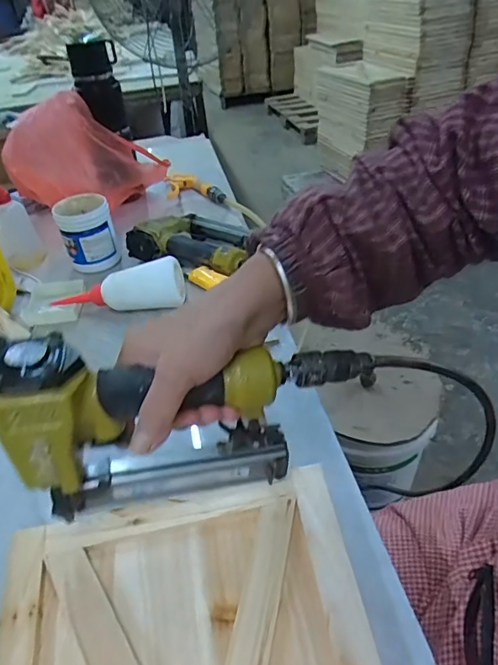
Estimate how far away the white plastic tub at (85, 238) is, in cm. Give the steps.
Endpoints: (76, 195), (96, 272)
True size ≈ 11.9 cm
Size in the image = √((96 - 76)² + (272 - 195)²) = 80 px
Focal length ≈ 470 px
Depth = focal length · true size / size in the image = 470 · 11.9 / 80 = 69.9 cm
